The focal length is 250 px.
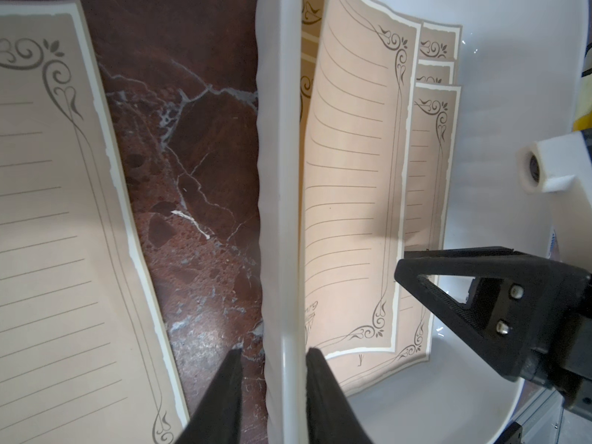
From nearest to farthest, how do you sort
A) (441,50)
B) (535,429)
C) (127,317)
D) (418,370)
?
(127,317), (441,50), (418,370), (535,429)

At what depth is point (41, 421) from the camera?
0.400 feet

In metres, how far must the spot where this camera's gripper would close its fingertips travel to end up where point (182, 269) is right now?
0.084

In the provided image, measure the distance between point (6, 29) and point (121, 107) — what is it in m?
0.047

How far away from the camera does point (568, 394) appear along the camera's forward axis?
0.462 ft

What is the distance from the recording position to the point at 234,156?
0.153 meters

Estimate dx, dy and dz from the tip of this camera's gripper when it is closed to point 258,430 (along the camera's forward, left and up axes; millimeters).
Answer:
(101, 22, -105)

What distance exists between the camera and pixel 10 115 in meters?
0.099

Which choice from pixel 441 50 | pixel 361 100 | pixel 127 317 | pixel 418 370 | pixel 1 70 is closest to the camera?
pixel 1 70

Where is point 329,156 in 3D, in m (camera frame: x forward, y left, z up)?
(0.182, -0.023, 0.044)

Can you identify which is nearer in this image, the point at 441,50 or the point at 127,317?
the point at 127,317

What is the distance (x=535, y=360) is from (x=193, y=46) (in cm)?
25.0

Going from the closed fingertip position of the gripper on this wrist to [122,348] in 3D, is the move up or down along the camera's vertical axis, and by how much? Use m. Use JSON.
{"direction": "down", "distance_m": 0.019}

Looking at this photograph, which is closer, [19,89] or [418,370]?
[19,89]

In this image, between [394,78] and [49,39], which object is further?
[394,78]

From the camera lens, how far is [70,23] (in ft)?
0.341

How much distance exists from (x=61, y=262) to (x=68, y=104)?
7.2 centimetres

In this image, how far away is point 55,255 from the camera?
4.49 inches

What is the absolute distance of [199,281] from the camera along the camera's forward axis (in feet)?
0.505

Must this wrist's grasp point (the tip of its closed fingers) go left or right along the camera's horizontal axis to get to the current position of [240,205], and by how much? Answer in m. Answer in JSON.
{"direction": "left", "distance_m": 0.028}

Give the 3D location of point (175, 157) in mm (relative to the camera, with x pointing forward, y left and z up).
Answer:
(136, 69, 34)

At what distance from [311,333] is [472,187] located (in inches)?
8.09

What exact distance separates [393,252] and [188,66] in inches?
8.20

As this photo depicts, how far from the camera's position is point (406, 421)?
234 millimetres

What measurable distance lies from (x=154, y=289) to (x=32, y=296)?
5.5cm

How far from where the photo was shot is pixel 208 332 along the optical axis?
162 millimetres

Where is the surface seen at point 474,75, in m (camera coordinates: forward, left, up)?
(0.239, -0.159, 0.124)
